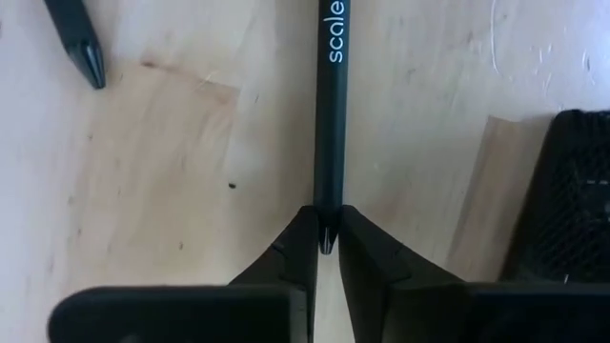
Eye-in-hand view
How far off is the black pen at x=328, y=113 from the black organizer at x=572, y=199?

~88 mm.

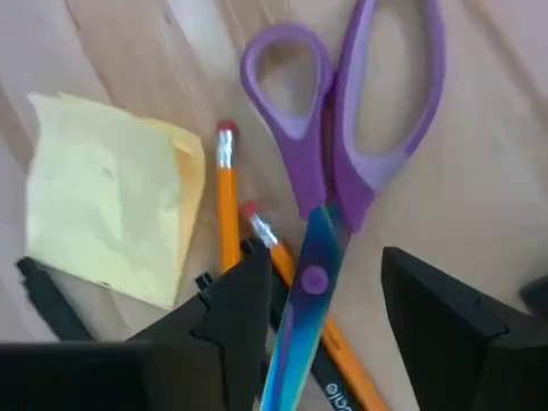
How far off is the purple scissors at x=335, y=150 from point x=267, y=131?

~33 mm.

